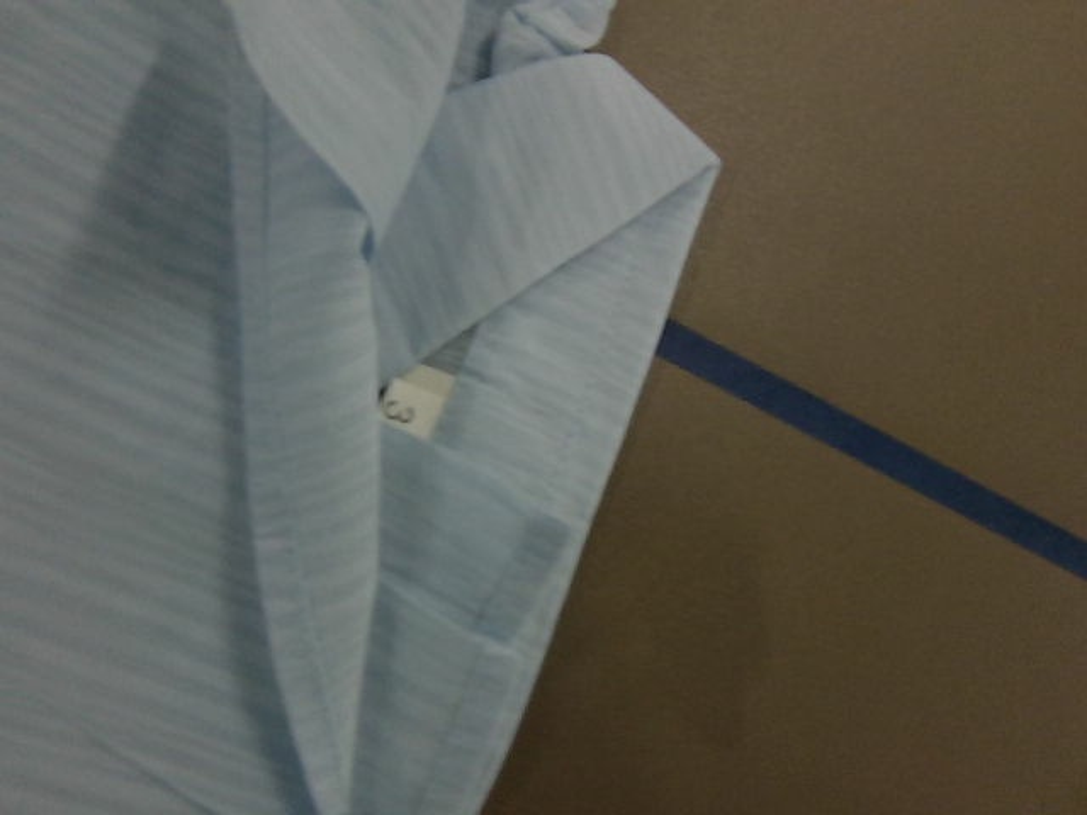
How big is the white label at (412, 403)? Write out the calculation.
Actual size ≈ 1.4 cm
Opposite edges: (401, 429), (429, 367)
Size in the image = √((429 − 401)² + (429 − 367)²) = 68 px
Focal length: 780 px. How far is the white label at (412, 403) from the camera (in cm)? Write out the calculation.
Depth = focal length × actual size / size in the image = 780 × 1.4 / 68 = 16.1 cm
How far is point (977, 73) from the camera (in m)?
0.228
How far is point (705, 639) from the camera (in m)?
0.177
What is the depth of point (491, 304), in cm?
16.8
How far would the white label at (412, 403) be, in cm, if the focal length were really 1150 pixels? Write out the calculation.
Depth = focal length × actual size / size in the image = 1150 × 1.4 / 68 = 23.7 cm
